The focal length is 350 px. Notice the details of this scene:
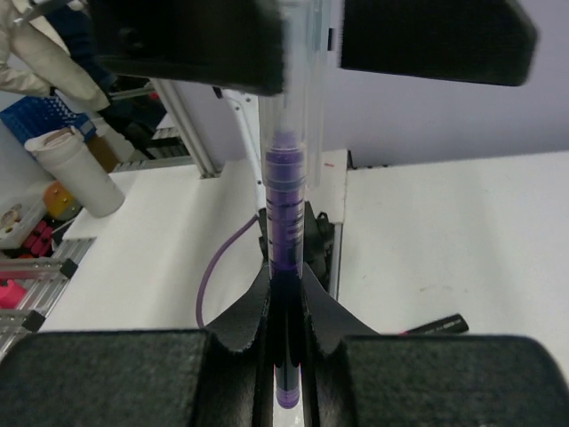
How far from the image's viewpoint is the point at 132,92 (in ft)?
4.283

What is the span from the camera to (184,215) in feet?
2.284

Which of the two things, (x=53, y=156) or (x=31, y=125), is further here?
(x=31, y=125)

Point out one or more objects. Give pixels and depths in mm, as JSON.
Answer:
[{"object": "purple pen", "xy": [285, 205], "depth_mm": 88}]

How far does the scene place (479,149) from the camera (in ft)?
2.140

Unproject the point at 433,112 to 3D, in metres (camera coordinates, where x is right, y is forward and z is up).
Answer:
(0.250, 0.613, 0.188)

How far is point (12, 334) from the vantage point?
592 millimetres

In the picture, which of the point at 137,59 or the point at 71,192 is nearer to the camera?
the point at 137,59

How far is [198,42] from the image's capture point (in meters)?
0.065

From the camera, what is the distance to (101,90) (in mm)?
1469

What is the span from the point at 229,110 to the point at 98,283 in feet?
1.316

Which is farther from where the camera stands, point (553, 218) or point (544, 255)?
point (553, 218)

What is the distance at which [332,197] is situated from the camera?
0.633 m

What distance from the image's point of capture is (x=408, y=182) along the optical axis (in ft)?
2.027

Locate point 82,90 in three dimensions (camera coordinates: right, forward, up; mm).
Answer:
(-886, 1463, 544)

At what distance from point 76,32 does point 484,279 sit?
68.93 inches

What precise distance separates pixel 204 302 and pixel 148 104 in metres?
1.079

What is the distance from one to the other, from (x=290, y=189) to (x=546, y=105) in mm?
670
